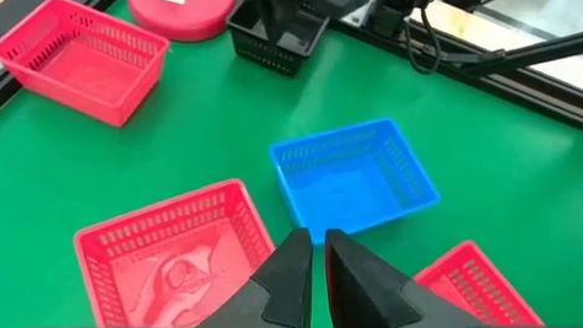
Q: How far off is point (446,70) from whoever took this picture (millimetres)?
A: Roughly 591 millimetres
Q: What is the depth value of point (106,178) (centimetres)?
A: Roughly 41.4 centimetres
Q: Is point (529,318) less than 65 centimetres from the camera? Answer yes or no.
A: Yes
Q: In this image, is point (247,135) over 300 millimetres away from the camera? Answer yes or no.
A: Yes
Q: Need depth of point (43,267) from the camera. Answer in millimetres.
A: Roughly 357 millimetres
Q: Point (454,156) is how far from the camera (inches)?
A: Roughly 20.4 inches
